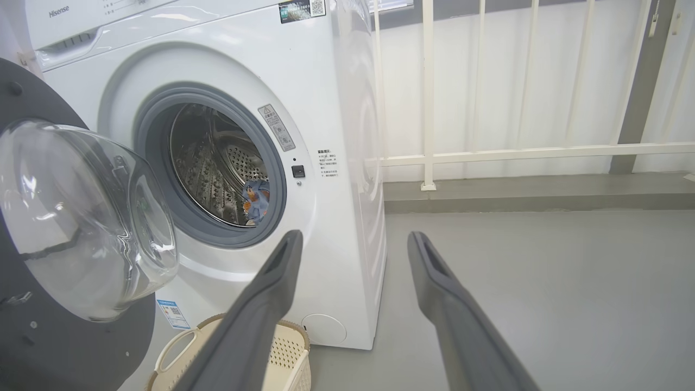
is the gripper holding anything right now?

no, nothing

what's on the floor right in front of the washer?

a cream plastic basket

what is distance of the cream basket located at [287, 353] to the camera
Give it in cm. Round it. Format: JSON

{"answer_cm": 62}

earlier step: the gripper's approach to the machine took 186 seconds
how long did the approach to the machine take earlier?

186 seconds

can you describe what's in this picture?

an open gripper faces a white front-loading washing machine with its door open and some blue and orange fabric in the drum, with a basket in front and a white railing to the right.

